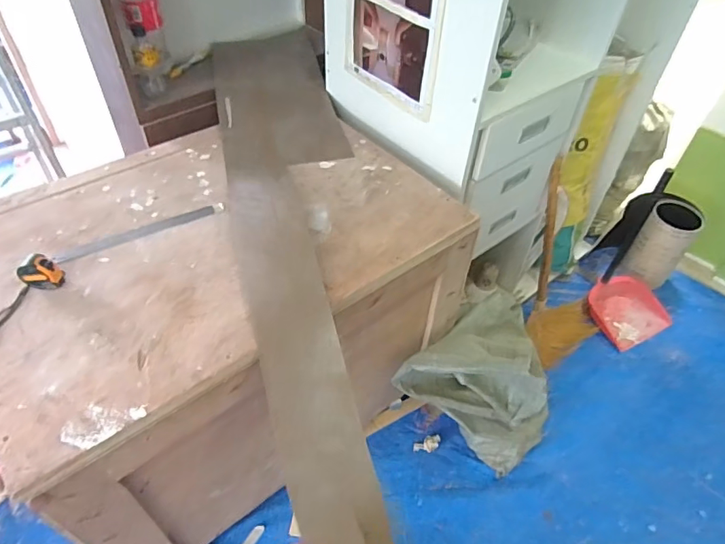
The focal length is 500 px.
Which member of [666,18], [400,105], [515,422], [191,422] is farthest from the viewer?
[666,18]

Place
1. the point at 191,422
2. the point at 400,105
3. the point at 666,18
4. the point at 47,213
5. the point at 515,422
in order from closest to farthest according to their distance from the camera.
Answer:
the point at 191,422
the point at 47,213
the point at 400,105
the point at 515,422
the point at 666,18

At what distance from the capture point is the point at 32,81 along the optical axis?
2163mm

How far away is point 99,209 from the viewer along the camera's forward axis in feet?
3.382

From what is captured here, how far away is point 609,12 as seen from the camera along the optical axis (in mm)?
1168

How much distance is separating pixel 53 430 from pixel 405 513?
0.947 metres

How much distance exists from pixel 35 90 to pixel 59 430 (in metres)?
2.067

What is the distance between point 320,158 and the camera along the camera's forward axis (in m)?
1.181

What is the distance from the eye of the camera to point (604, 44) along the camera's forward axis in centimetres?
120.4

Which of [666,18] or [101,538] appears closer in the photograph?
[101,538]

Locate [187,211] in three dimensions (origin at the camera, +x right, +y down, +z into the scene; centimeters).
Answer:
(-36.9, -12.8, 104.5)

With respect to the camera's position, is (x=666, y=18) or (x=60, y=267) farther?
(x=666, y=18)

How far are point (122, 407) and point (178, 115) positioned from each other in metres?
0.818

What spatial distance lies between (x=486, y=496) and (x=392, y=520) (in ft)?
0.895

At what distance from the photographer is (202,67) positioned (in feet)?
4.563

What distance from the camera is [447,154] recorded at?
1.138 metres

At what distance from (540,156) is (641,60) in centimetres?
59.6

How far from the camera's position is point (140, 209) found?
1045 mm

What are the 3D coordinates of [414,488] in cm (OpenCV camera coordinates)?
(14.4, 60.3, 138.2)

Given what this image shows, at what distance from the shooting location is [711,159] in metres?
1.842

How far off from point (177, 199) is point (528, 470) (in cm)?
120.5

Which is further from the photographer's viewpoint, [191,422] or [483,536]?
[483,536]

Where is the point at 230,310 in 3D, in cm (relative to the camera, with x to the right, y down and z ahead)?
(-23.0, 6.7, 86.0)
